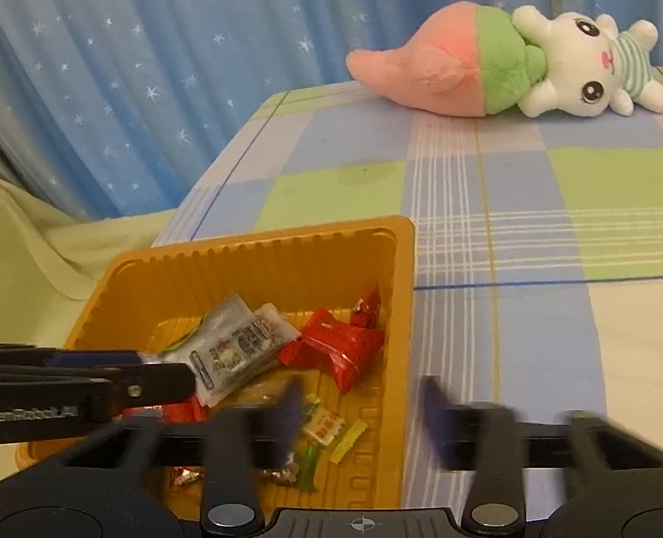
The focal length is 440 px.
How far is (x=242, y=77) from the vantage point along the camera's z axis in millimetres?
780

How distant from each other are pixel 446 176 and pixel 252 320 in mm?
237

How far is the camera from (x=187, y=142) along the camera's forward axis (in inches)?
35.53

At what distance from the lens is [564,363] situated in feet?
0.847

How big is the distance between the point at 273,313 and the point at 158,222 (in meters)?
0.678

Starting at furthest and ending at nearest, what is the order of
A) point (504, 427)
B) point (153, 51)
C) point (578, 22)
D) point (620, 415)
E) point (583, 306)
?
1. point (153, 51)
2. point (578, 22)
3. point (583, 306)
4. point (620, 415)
5. point (504, 427)

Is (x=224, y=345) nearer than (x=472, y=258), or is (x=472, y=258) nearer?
(x=224, y=345)

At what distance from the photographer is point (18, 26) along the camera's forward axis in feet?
2.401

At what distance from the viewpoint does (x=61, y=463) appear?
0.065m

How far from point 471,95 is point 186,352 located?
37.2 cm

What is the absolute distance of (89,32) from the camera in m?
0.777

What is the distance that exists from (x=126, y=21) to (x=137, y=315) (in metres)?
0.631

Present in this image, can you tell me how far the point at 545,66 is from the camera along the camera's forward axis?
0.413m

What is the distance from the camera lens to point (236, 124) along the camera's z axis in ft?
2.840

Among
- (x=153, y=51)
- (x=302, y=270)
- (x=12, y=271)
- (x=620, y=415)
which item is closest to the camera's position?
(x=620, y=415)

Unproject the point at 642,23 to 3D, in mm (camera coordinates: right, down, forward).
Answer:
(356, -293, 373)

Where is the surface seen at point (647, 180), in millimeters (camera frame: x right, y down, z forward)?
(295, -86, 341)

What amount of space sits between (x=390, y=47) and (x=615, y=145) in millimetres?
432

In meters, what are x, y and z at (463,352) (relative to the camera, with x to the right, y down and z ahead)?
(0.089, 0.056, 0.290)

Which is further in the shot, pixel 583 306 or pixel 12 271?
pixel 12 271

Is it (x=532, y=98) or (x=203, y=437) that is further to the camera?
(x=532, y=98)

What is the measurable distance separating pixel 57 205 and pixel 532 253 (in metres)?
1.237

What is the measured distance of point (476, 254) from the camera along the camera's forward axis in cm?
34.6
